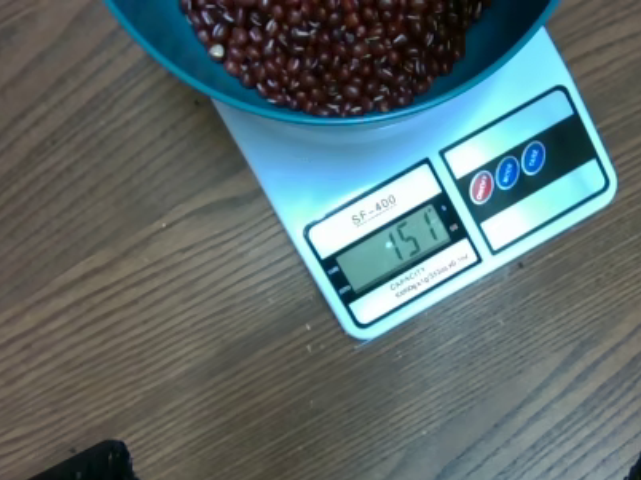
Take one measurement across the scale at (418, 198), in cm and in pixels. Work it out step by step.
Actual size ≈ 15.1 cm
Edge pixels: (285, 226), (567, 66)
Size in pixels = √((567 − 285)² + (226 − 66)²) = 324 px
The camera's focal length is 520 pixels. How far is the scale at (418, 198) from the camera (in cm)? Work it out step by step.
Distance = focal length × actual size ÷ size in pixels = 520 × 15.1 ÷ 324 = 24.2 cm
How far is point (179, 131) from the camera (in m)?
0.255
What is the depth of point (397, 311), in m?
0.247
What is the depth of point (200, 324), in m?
0.257
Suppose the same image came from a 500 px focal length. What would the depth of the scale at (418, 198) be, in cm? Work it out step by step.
Distance = focal length × actual size ÷ size in pixels = 500 × 15.1 ÷ 324 = 23.3 cm
